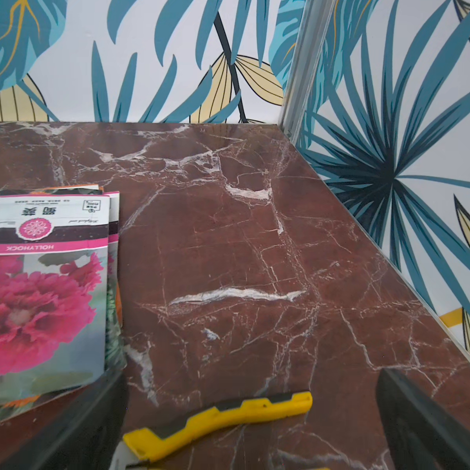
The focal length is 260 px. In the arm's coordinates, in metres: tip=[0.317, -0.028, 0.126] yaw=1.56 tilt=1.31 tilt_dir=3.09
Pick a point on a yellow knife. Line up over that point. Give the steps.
Yellow knife: pixel (219, 419)
Where the gripper would land: (224, 454)
Error right in the image ≈ -0.005 m
Error up in the image ≈ 0.014 m
Image right, in the arm's axes = (cos(yaw), sin(yaw)) = (cos(1.56), sin(1.56)) = (0.011, 1.000)
Image up, in the arm's axes = (-sin(yaw), cos(yaw)) = (-1.000, 0.011)
Move = error right * image right + error up * image up = -0.005 * (0.011, 1.000) + 0.014 * (-1.000, 0.011) = (-0.014, -0.005) m
Goal = tip + move = (0.317, -0.028) + (-0.014, -0.005) = (0.303, -0.033) m
Length of the move = sqrt((-0.014)^2 + (-0.005)^2) = 0.015 m
Lined up before moving (within 0.02 m)? 0.015 < 0.02, so yes
